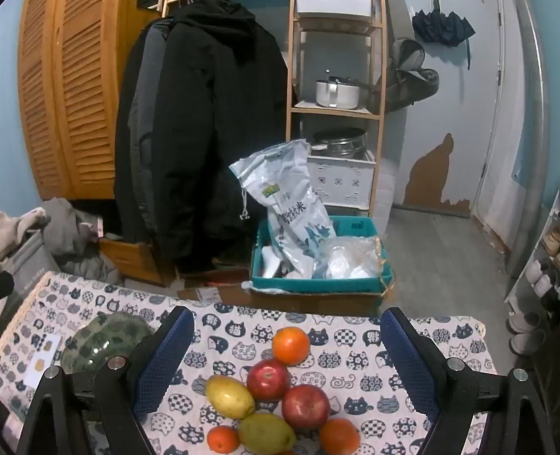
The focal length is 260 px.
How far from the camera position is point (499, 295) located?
3.047 ft

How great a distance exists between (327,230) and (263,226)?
19.1 cm

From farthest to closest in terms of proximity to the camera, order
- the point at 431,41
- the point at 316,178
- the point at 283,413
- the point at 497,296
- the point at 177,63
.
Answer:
the point at 431,41 > the point at 497,296 > the point at 316,178 > the point at 177,63 > the point at 283,413

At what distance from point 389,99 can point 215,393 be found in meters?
0.913

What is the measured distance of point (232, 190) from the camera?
0.697 meters

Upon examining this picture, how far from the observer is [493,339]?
0.733m

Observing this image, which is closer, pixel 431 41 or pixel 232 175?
pixel 232 175

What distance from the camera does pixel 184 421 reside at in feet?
0.942

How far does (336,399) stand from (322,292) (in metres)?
0.291

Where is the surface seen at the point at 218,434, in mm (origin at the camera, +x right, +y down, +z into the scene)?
(-87, 279, 258)

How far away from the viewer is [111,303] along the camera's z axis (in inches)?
19.19

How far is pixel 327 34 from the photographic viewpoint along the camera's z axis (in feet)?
2.652

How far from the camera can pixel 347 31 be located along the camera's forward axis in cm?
73.4

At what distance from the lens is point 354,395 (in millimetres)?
347

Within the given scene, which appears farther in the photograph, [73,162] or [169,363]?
[73,162]

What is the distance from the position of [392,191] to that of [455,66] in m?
0.986

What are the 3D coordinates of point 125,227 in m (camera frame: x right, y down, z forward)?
(-0.515, -0.008, 0.751)

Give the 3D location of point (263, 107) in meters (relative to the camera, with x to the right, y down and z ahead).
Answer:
(-0.053, -0.367, 0.726)

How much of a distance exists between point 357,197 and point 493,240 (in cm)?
128.9

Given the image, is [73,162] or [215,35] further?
[73,162]

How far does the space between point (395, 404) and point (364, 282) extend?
315 mm

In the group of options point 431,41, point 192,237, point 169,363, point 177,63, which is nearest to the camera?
point 169,363

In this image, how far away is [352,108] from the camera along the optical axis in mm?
759
